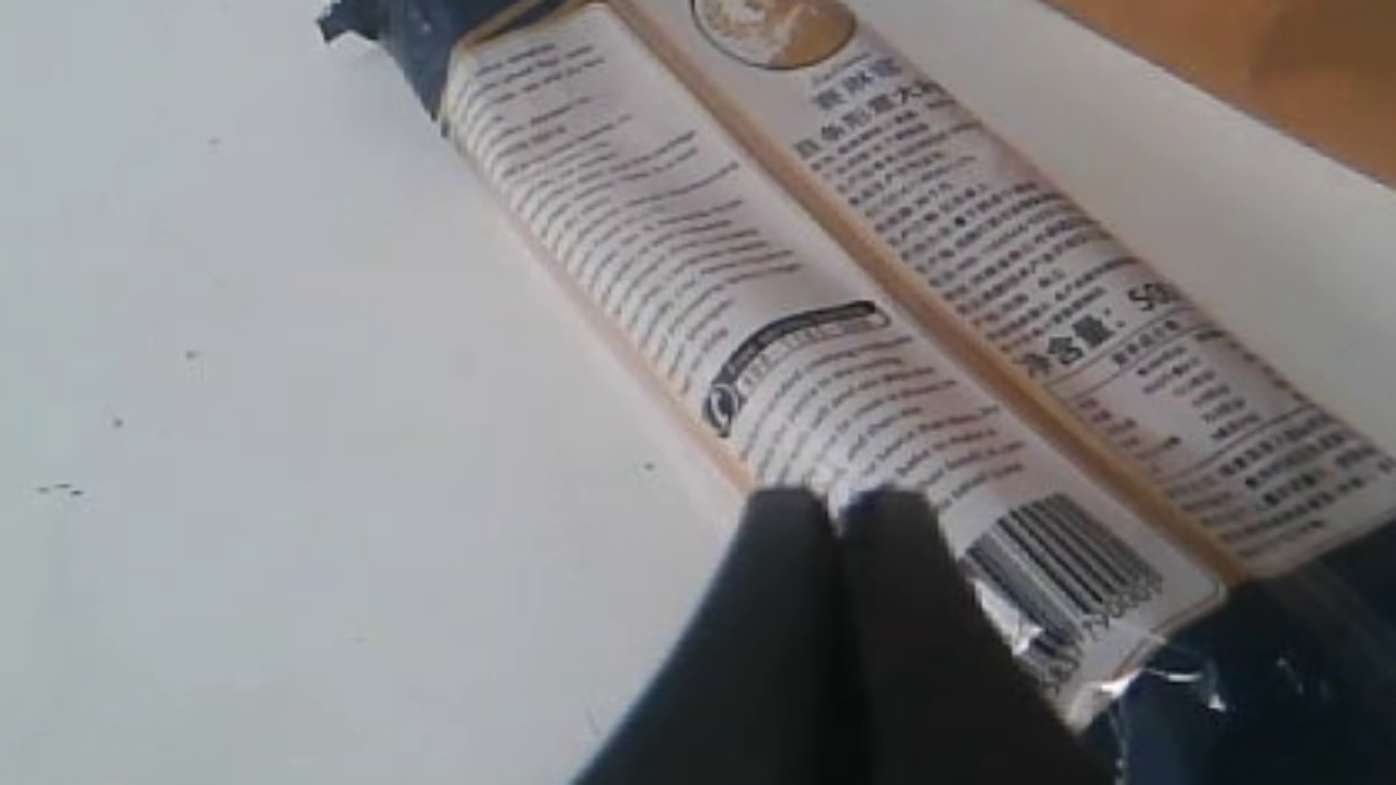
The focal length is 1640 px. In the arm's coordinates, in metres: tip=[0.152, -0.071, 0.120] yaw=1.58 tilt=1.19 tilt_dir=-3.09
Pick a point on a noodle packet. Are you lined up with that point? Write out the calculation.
Noodle packet: pixel (923, 282)
Spot straight below the gripper: below the image
Error right in the image: about 0.007 m
Error up in the image: about 0.125 m
Image right, in the arm's axes = (cos(yaw), sin(yaw)) = (cos(1.58), sin(1.58)) = (-0.009, 1.000)
Image up, in the arm's axes = (-sin(yaw), cos(yaw)) = (-1.000, -0.009)
Move = error right * image right + error up * image up = 0.007 * (-0.009, 1.000) + 0.125 * (-1.000, -0.009) = (-0.125, 0.006) m
Target = tip + move = (0.152, -0.071) + (-0.125, 0.006) = (0.027, -0.065) m
Length of the move = sqrt((-0.125)^2 + 0.006^2) = 0.125 m
Lined up (within 0.02 m)? 0.125 >= 0.02, so no
